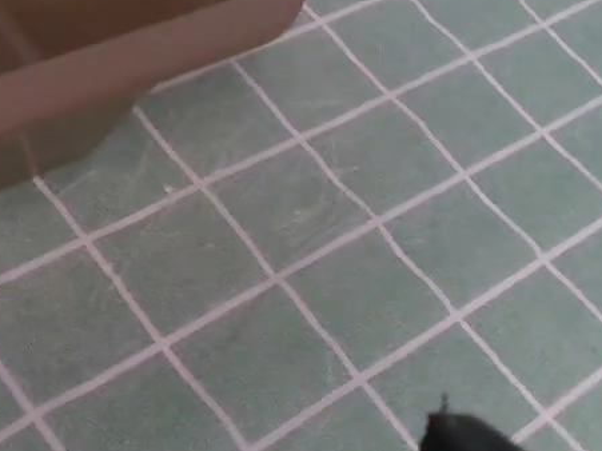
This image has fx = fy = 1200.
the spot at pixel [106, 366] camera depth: 13.3 inches
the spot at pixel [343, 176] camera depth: 16.6 inches
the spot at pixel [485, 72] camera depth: 19.2 inches
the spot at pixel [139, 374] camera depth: 13.5 inches
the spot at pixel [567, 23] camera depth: 20.9 inches
